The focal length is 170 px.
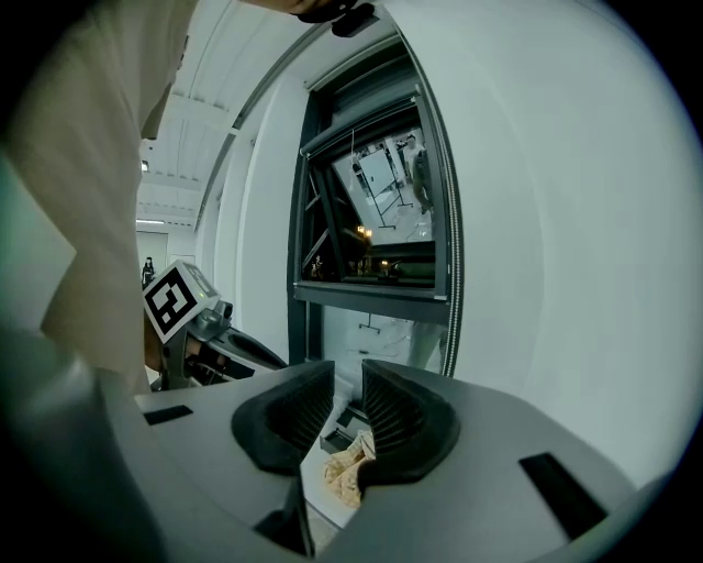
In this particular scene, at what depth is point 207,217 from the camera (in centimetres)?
235.0

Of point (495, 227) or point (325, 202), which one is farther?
point (325, 202)

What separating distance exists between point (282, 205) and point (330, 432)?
44.48 inches

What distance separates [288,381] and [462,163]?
0.950 feet

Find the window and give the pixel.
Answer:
(374, 209)

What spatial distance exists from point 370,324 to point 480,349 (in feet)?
2.521

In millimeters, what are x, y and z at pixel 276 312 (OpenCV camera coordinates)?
(-371, 173, 807)

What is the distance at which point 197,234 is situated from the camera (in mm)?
4232

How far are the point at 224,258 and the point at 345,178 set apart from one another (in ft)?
4.095

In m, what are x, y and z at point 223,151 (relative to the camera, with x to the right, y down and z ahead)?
(-1.601, -1.644, 1.510)

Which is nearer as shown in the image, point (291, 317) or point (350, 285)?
point (350, 285)

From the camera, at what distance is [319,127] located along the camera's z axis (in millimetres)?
937

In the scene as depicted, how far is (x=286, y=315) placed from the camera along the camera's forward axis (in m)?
0.855

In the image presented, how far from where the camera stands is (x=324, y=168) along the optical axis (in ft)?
3.168

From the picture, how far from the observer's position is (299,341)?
0.927 meters

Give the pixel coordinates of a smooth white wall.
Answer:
(538, 220)

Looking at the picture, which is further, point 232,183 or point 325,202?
point 232,183

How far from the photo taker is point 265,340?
2.470ft

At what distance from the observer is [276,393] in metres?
0.060
